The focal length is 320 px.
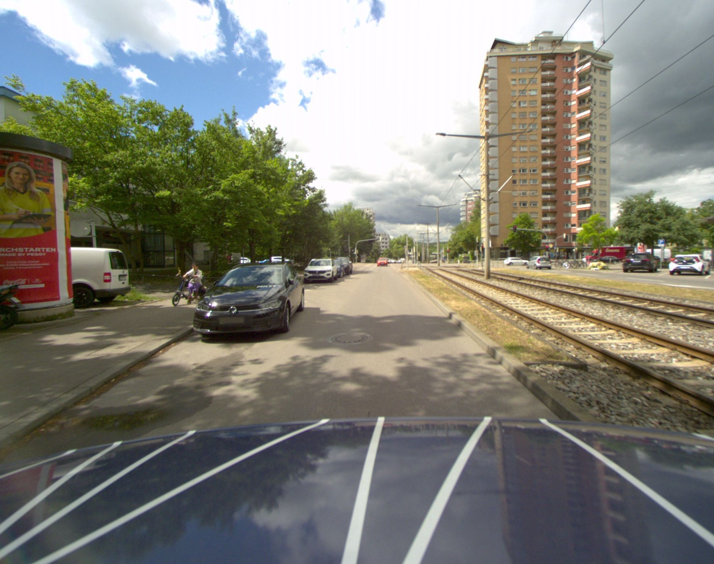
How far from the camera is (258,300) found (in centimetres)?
632

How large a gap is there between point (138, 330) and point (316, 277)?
482 inches

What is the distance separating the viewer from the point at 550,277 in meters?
18.4

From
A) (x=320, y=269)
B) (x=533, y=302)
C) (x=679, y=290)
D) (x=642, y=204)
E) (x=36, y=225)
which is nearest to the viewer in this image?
(x=36, y=225)

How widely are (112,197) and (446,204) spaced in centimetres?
4188

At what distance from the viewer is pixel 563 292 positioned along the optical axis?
490 inches

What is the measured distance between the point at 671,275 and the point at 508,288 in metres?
14.8

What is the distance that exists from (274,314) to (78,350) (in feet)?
11.0

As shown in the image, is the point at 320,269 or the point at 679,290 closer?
the point at 679,290

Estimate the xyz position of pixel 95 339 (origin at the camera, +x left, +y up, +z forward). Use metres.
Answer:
(5.13, -1.12, 6.83)

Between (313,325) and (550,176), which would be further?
(550,176)

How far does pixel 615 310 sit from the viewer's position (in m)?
8.62

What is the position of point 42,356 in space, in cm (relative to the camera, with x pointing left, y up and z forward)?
(518, -120, 581)

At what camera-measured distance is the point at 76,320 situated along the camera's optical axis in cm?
886

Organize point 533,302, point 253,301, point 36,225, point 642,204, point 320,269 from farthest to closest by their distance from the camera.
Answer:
point 642,204, point 320,269, point 533,302, point 36,225, point 253,301

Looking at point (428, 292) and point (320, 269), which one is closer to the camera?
point (428, 292)

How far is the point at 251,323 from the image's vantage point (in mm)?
5934

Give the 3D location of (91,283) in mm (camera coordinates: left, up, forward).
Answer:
(7916, -5, 10240)

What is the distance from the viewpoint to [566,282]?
16.2 meters

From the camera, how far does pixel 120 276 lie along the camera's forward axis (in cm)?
1107

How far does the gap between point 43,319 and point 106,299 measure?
256cm

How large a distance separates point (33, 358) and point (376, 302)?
836cm

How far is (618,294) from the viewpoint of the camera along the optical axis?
439 inches
